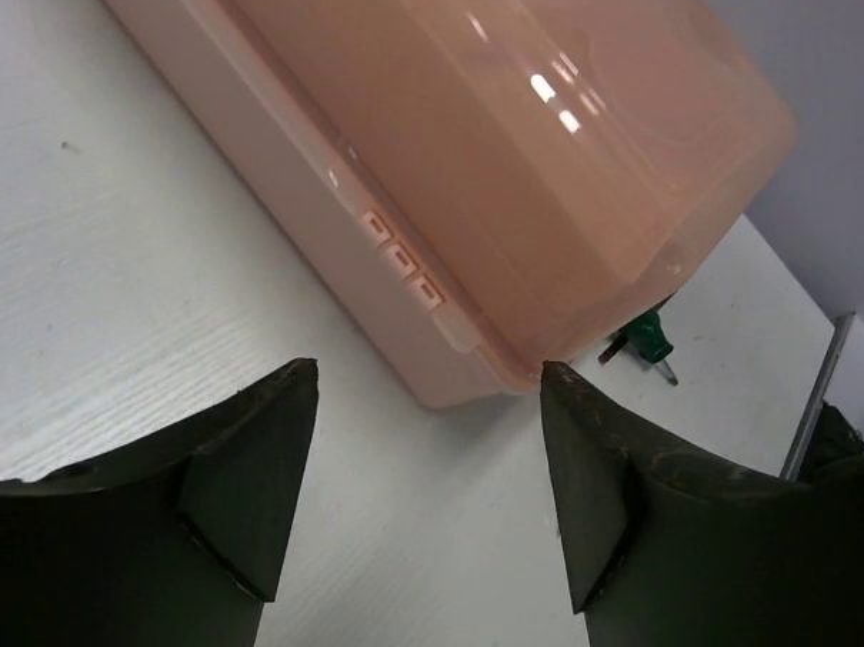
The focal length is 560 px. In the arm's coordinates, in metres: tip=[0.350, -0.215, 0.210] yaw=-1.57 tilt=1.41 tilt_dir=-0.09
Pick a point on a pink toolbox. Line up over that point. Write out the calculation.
Pink toolbox: pixel (506, 150)
Spot straight below the gripper: (266, 493)
Error right in the picture ≈ 0.036 m
Error up in the picture ≈ 0.102 m
Picture right, in the arm's axes = (cos(yaw), sin(yaw)) = (cos(-1.57), sin(-1.57)) = (0.001, -1.000)
Picture up, in the arm's axes = (-sin(yaw), cos(yaw)) = (1.000, 0.001)
Move = error right * picture right + error up * picture up = 0.036 * (0.001, -1.000) + 0.102 * (1.000, 0.001) = (0.102, -0.036) m
New position = tip + move = (0.350, -0.215) + (0.102, -0.036) = (0.452, -0.251) m
Distance to move = sqrt(0.102^2 + (-0.036)^2) = 0.108 m
Lined up before moving (within 0.02 m)? 0.108 >= 0.02, so no
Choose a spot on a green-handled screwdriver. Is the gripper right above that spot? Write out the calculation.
Green-handled screwdriver: pixel (643, 333)
Spot straight below the gripper: (266, 493)
Error right in the picture ≈ 0.282 m
Error up in the picture ≈ 0.151 m
Picture right, in the arm's axes = (cos(yaw), sin(yaw)) = (cos(-1.57), sin(-1.57)) = (0.001, -1.000)
Picture up, in the arm's axes = (-sin(yaw), cos(yaw)) = (1.000, 0.001)
Move = error right * picture right + error up * picture up = 0.282 * (0.001, -1.000) + 0.151 * (1.000, 0.001) = (0.151, -0.282) m
New position = tip + move = (0.350, -0.215) + (0.151, -0.282) = (0.501, -0.497) m
Distance to move = sqrt(0.151^2 + (-0.282)^2) = 0.320 m
Lined up (within 0.02 m)? 0.320 >= 0.02, so no
